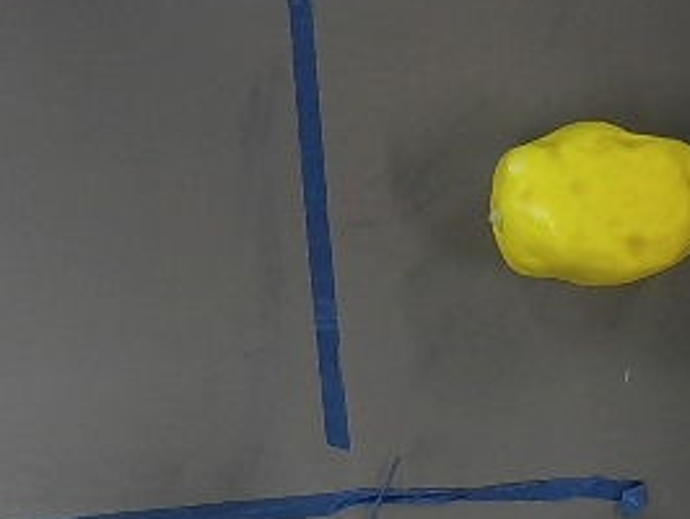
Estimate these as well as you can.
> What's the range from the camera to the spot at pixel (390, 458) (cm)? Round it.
52 cm
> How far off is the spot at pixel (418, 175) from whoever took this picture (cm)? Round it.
52 cm
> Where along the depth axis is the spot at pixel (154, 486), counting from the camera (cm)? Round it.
51 cm
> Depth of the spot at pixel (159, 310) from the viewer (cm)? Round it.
52 cm
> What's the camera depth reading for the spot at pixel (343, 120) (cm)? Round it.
52 cm
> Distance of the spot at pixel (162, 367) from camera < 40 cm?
no
